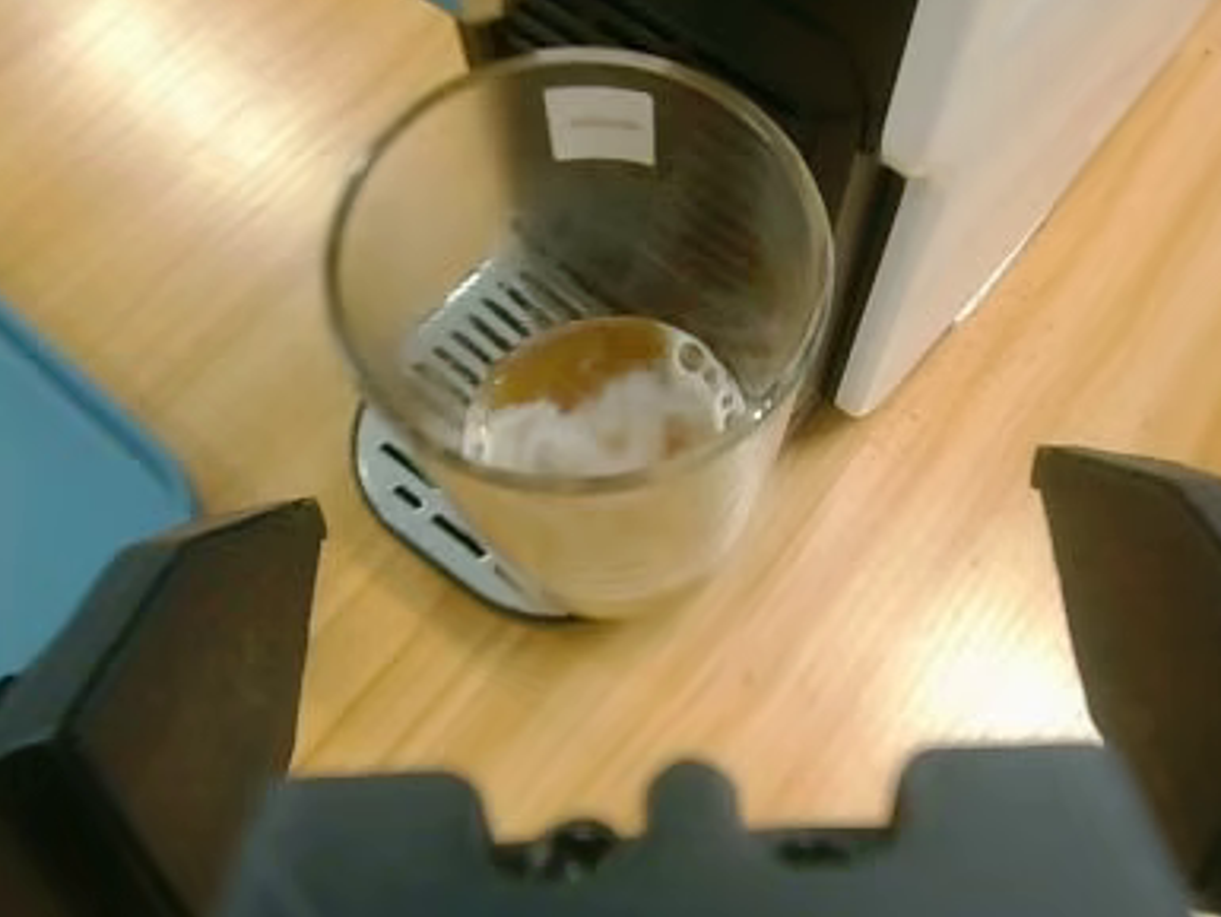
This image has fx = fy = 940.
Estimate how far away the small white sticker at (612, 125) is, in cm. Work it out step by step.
Actual span ≈ 1.8 cm
Edges: (550, 125), (654, 125)
Span in the image = 654 - 550 = 104 px
Depth = focal length × actual span / span in the image = 940 × 1.8 / 104 = 16.3 cm
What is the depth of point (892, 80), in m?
0.121
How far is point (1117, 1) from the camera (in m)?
0.167
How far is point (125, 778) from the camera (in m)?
0.078
